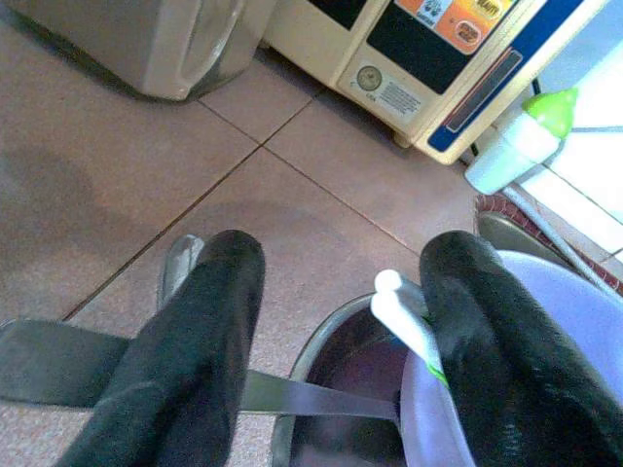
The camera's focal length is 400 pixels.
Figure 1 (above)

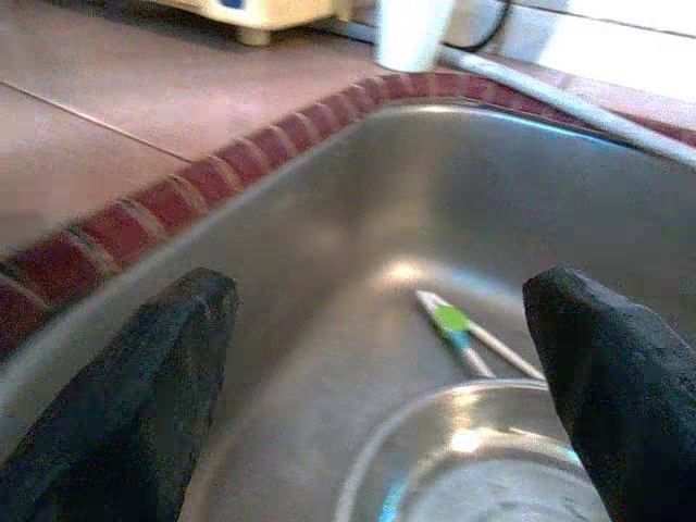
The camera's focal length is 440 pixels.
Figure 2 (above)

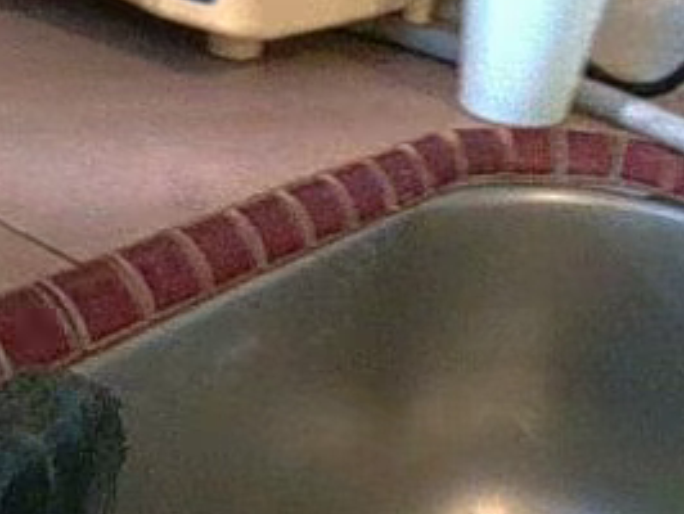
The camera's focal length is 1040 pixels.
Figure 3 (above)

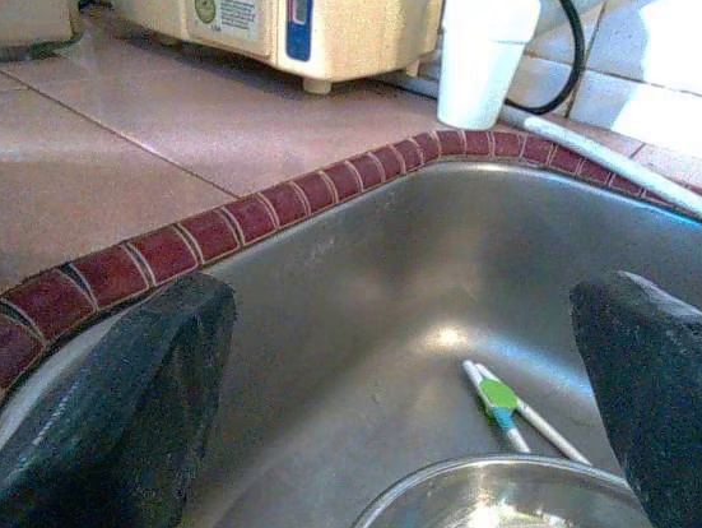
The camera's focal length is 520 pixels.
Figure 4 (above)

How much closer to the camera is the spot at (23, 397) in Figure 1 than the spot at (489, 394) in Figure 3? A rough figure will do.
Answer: 28 centimeters
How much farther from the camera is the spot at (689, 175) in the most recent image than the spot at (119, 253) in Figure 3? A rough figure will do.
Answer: 6 centimeters
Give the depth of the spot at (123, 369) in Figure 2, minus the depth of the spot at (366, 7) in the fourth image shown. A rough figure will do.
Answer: -23 centimeters
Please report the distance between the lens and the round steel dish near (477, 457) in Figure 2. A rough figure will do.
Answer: 20 centimeters
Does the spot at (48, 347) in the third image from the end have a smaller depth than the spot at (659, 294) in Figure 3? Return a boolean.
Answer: True
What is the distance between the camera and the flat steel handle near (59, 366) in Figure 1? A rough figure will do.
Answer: 6 centimeters
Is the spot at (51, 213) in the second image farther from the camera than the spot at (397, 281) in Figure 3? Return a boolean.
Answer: False
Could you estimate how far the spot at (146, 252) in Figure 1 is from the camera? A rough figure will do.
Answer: 16 centimeters
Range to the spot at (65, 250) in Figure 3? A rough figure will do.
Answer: 24 centimeters
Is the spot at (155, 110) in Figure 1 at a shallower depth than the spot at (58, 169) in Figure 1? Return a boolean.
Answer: False
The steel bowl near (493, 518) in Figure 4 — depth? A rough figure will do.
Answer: 22 centimeters
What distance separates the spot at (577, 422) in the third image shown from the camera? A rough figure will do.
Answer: 35 centimeters
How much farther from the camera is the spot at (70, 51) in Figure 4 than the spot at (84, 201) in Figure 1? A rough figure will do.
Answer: 19 centimeters
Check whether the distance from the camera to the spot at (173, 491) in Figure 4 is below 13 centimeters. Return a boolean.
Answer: True
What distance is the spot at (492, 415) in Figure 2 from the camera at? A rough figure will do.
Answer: 21 centimeters
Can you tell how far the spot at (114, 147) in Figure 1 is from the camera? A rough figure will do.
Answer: 19 centimeters
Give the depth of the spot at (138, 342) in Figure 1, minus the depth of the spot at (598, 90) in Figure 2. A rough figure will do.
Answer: -23 centimeters
